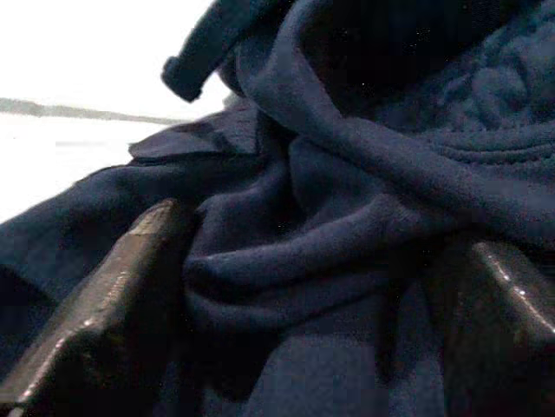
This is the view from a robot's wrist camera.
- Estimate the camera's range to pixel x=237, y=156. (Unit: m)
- 0.106 meters
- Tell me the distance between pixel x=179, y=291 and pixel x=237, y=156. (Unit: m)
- 0.044 meters
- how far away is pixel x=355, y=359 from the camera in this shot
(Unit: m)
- 0.067 meters
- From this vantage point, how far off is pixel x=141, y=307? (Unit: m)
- 0.063 meters
